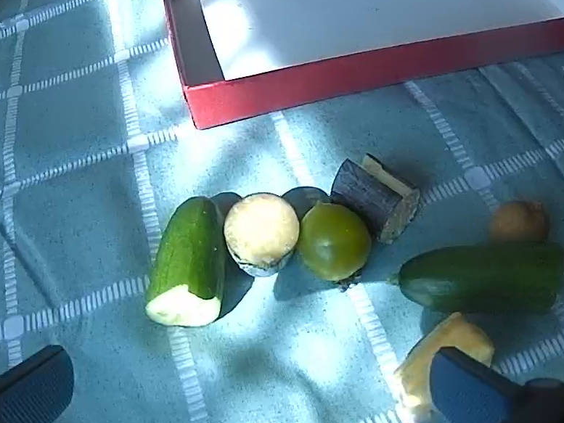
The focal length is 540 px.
Q: Teleop here, how wide is the green cucumber at (186, 284) so I can set the jaws (centimetres)?
A: 3.2
Q: The red box at (279, 22) and the green cucumber at (186, 284): distance (centimetres)?
A: 24.1
Q: How big is the green cucumber at (186, 284) along its longest side (centimetres)?
A: 6.5
